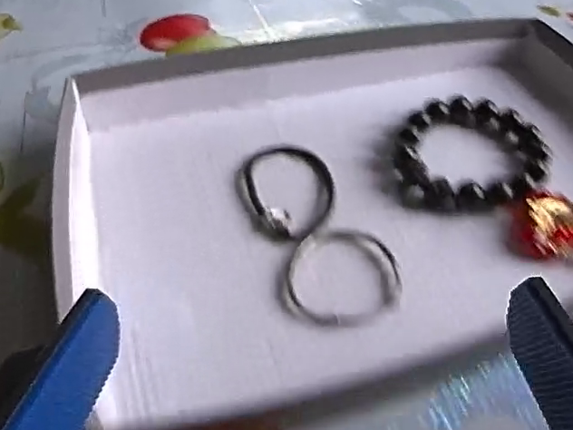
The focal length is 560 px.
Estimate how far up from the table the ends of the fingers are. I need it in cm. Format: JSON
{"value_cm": 7.6}
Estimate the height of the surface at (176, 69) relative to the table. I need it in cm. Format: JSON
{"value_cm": 3.1}
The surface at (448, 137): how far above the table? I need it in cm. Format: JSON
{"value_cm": 0.0}
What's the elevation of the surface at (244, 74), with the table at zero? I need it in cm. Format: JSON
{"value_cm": 2.1}
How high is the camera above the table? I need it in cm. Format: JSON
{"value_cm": 18.7}
